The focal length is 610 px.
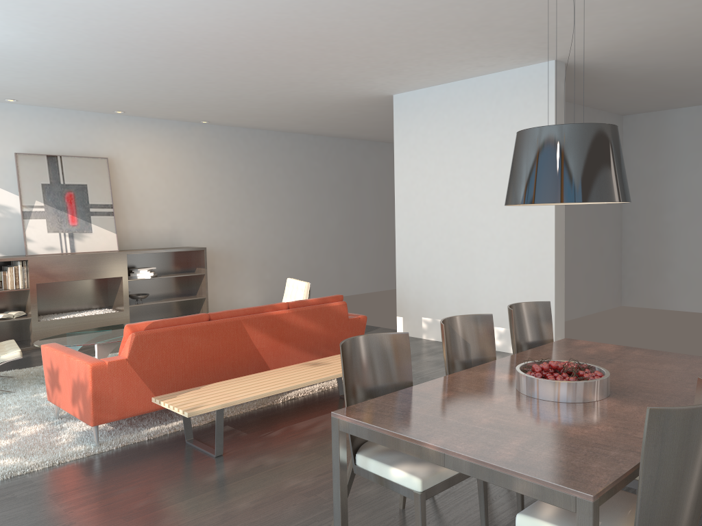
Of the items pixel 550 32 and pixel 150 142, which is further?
pixel 150 142

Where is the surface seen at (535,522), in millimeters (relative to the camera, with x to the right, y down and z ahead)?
(651, 937, 2150)

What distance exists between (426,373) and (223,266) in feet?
17.1

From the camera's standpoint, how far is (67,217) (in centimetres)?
821

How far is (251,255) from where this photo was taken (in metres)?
10.6

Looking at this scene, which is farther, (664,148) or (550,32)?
(664,148)

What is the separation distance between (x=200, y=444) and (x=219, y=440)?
287mm

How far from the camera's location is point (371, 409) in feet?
8.81

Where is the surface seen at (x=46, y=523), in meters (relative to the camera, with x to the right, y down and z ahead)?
(-1.58, 1.39, 3.17)

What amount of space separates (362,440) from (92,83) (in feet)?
18.9

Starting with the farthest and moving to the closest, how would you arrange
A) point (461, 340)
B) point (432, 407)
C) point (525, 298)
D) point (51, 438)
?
point (525, 298)
point (51, 438)
point (461, 340)
point (432, 407)

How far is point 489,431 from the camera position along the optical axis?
2.37 m

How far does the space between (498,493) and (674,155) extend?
7924 millimetres

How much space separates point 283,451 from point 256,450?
190 mm

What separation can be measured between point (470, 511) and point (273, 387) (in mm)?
1711

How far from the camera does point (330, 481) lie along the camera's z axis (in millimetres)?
3608

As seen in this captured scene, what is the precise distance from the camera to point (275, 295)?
36.1 ft

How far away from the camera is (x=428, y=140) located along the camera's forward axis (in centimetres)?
753

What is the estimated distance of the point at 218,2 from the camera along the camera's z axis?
4427mm

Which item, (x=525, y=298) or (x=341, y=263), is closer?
(x=525, y=298)

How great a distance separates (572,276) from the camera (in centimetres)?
894

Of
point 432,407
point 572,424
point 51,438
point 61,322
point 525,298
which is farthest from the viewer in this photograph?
point 61,322

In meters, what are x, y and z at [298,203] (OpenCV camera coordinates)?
(-0.98, -1.02, 11.31)
